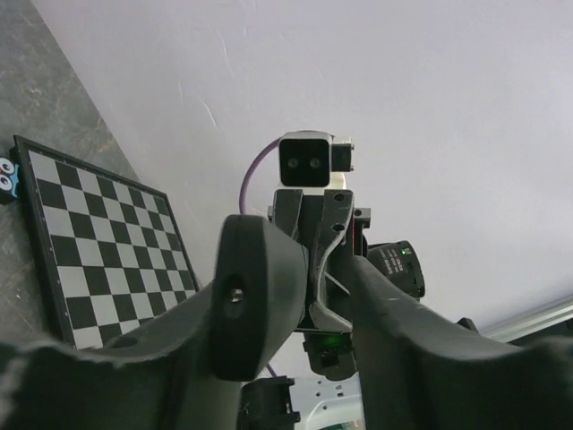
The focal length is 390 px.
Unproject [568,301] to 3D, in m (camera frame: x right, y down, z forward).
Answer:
(0.584, 0.179, 0.765)

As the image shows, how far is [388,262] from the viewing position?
33.7 cm

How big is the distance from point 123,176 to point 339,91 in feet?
1.29

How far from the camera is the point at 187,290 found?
25.91 inches

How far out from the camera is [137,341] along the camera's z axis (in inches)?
3.00

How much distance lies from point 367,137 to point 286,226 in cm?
49.2

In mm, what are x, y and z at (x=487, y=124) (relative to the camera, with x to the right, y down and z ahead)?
(368, -165, 688)

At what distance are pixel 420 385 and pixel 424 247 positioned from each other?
0.75m

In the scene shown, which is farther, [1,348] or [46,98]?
[46,98]

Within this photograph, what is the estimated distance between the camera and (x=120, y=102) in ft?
2.34

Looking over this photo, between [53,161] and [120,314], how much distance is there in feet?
0.68

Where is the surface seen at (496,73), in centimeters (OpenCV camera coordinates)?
(37.1, -25.1, 66.3)

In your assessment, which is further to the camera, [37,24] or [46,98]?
[37,24]

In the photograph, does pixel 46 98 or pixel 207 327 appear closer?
pixel 207 327

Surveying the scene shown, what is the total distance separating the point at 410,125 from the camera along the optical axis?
2.289 ft

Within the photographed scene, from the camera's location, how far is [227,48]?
2.231ft

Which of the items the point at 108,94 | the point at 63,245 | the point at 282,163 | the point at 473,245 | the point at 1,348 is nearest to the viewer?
the point at 1,348

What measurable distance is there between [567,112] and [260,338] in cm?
80.9

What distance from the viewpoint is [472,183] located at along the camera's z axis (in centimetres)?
72.1

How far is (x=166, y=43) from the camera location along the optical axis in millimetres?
683

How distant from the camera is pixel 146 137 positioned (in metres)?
0.73

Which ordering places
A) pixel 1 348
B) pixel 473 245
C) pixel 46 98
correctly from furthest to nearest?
pixel 473 245 > pixel 46 98 > pixel 1 348

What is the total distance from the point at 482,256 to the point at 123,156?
2.332ft
